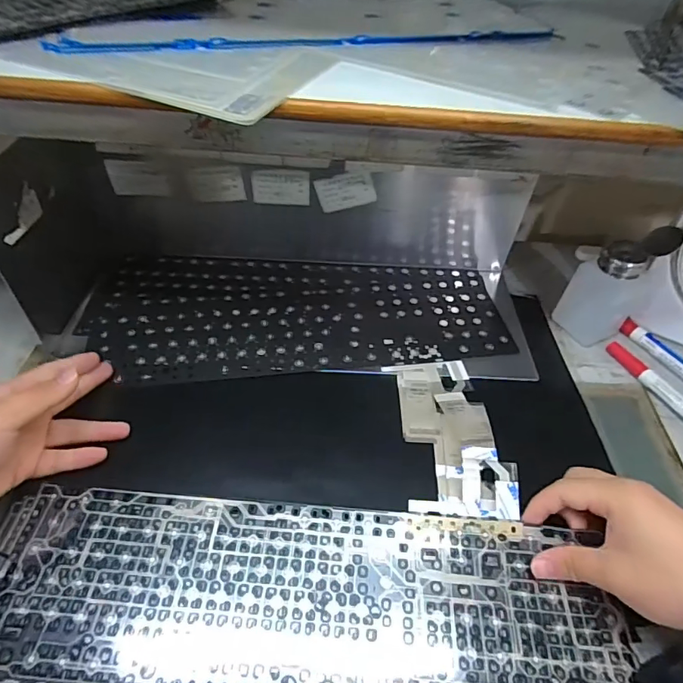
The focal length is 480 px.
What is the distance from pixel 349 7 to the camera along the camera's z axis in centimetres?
41.7

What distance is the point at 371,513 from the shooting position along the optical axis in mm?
360

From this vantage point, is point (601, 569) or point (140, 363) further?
point (140, 363)

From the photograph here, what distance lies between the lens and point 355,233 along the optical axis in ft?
2.06

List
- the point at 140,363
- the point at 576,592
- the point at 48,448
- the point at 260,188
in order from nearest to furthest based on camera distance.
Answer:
the point at 576,592 < the point at 48,448 < the point at 140,363 < the point at 260,188

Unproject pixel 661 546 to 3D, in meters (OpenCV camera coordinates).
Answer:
(0.195, 0.125, 0.291)

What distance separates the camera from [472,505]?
1.188 ft

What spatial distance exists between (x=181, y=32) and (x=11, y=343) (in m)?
0.33

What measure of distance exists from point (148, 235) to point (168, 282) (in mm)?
134

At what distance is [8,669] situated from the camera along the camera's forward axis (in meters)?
0.29

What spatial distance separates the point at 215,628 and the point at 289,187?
404 millimetres

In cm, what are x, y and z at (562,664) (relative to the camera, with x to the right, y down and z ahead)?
(14.1, 20.6, 30.3)

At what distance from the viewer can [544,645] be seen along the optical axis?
310mm

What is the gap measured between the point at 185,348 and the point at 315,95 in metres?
0.28

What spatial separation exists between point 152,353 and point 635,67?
465 millimetres

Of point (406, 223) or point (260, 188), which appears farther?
point (406, 223)

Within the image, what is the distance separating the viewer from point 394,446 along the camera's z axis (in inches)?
16.13

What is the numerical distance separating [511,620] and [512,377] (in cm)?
22.2

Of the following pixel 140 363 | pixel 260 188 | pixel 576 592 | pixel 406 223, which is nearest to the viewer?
pixel 576 592

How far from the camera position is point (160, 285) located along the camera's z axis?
544mm

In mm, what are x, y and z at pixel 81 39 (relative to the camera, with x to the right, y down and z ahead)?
(-174, -202, 319)

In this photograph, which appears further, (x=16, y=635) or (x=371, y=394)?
(x=371, y=394)

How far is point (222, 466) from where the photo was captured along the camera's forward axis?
0.40 m
